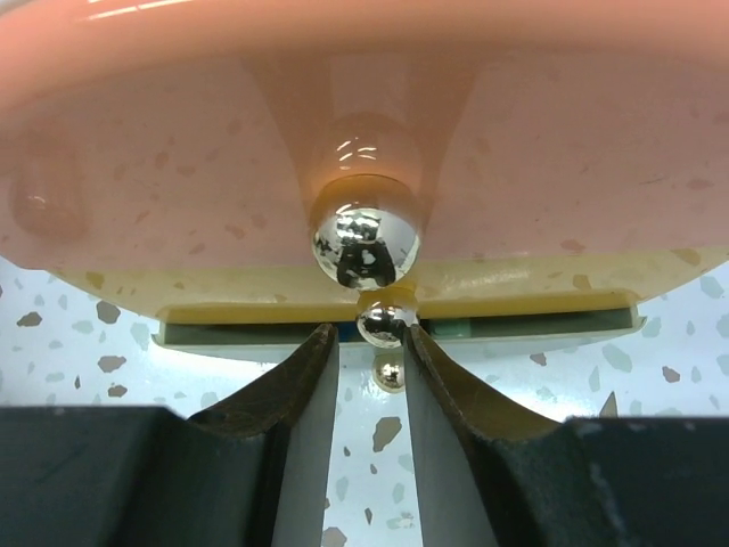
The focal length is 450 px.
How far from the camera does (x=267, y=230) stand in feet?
0.369

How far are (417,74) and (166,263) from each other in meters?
0.101

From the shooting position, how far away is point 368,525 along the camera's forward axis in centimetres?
26.8

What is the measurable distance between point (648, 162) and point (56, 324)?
1.238 feet

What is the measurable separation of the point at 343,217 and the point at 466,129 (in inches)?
1.04

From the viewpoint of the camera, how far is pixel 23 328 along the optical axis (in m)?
0.327

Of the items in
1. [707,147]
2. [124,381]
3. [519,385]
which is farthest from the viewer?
[124,381]

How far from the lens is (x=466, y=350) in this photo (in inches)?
11.16

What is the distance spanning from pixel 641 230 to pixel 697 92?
2.04 inches

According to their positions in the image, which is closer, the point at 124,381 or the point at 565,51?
the point at 565,51

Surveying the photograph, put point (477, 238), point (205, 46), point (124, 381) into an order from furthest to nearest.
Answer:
1. point (124, 381)
2. point (477, 238)
3. point (205, 46)

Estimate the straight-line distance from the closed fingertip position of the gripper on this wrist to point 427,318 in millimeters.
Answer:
46

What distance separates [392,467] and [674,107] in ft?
0.824

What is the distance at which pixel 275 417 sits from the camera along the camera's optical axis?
73 millimetres

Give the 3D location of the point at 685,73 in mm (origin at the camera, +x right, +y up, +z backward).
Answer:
(47, 31, -66)

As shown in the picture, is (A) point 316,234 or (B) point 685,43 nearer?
(B) point 685,43

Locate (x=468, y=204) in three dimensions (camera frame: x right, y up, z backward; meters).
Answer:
(0.021, 0.017, -0.100)

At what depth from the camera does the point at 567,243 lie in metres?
0.121

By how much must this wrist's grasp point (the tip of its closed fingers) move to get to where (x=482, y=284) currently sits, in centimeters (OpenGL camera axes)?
(3.8, 1.7, -0.1)

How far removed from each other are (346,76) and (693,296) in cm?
30.2

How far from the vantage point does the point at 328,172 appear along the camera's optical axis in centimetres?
8.8

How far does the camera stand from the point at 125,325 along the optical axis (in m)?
0.319

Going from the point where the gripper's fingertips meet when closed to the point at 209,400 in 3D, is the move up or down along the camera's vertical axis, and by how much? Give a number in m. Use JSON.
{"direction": "down", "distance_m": 0.062}

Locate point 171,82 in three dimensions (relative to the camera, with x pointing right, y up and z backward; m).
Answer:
(-0.031, 0.030, -0.067)

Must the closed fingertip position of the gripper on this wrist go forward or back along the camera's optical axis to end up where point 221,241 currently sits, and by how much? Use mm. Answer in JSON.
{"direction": "back", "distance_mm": 31}

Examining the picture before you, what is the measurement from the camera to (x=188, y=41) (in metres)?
0.061

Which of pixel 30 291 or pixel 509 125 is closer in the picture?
pixel 509 125
